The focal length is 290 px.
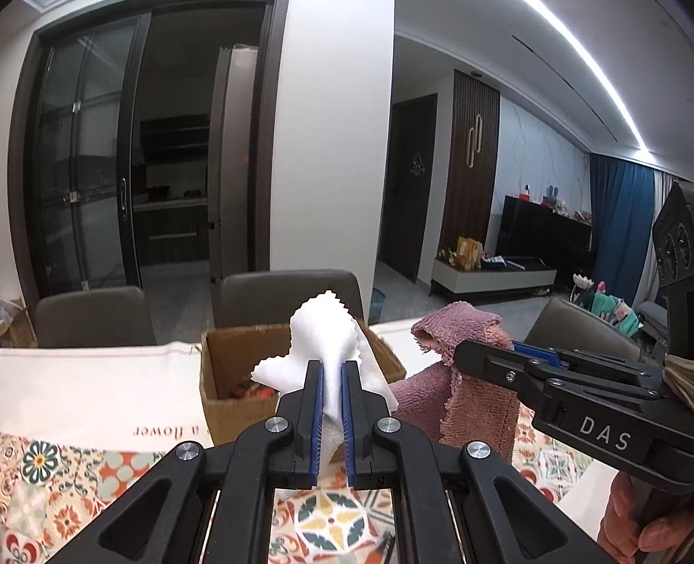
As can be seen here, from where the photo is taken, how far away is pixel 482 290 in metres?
2.60

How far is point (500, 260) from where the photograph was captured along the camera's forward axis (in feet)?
8.79

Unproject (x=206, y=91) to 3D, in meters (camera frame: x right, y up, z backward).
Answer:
(-1.525, 2.171, -2.459)

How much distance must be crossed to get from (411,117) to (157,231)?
3.18 m

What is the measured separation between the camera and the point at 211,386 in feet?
1.05

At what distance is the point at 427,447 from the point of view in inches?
2.65

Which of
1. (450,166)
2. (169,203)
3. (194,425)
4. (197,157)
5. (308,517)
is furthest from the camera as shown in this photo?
(197,157)

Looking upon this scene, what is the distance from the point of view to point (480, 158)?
249.6 cm

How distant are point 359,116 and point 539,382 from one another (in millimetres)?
1488

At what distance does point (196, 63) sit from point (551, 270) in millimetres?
4781

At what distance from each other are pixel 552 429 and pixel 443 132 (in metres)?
2.96

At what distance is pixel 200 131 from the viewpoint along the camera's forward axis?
269.0 cm

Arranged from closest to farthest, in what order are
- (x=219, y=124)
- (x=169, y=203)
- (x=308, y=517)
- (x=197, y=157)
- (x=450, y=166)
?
(x=308, y=517)
(x=219, y=124)
(x=450, y=166)
(x=169, y=203)
(x=197, y=157)

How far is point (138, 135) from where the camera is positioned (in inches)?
93.86

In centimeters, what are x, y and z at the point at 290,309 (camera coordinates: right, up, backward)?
(-14.0, -6.8, -71.4)

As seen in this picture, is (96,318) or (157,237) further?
(157,237)

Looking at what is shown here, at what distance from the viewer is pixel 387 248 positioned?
369.7 cm

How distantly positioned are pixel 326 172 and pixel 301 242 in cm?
37.2

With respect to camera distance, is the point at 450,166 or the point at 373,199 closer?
the point at 373,199

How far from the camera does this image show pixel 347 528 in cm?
25.0

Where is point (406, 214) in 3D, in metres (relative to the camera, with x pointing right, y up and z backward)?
(0.693, 0.785, -3.269)

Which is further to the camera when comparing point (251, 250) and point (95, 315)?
point (251, 250)

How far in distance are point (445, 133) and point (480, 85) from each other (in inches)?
28.88
